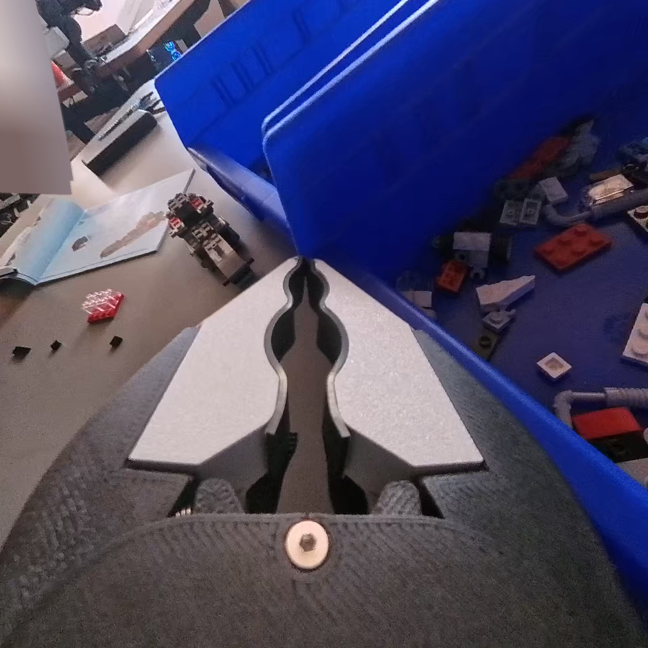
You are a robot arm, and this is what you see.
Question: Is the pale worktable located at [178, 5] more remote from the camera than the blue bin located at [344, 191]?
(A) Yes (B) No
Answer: (A)

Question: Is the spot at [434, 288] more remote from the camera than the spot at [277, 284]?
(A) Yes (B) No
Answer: (A)

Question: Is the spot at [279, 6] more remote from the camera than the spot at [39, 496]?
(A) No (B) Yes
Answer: (B)

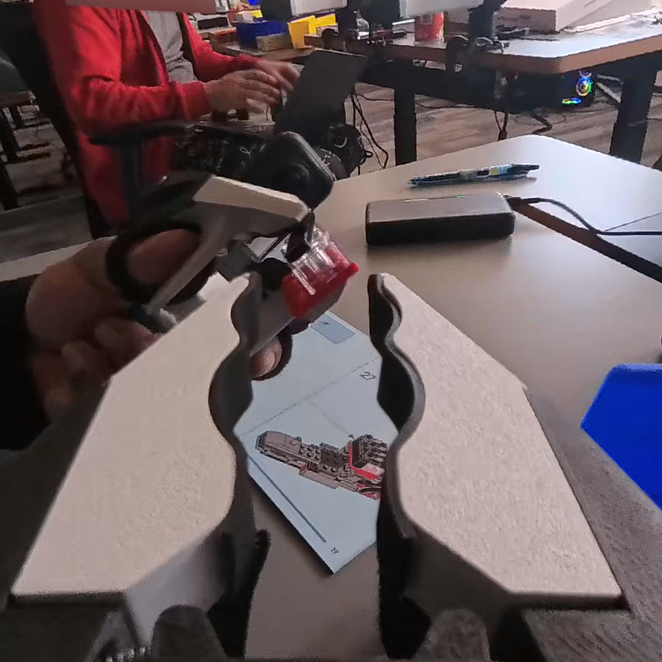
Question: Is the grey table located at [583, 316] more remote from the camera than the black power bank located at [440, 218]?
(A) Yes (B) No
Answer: (B)

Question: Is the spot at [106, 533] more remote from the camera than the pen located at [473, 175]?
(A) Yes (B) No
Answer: (B)

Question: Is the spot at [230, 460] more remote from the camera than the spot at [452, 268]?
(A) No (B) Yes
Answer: (A)

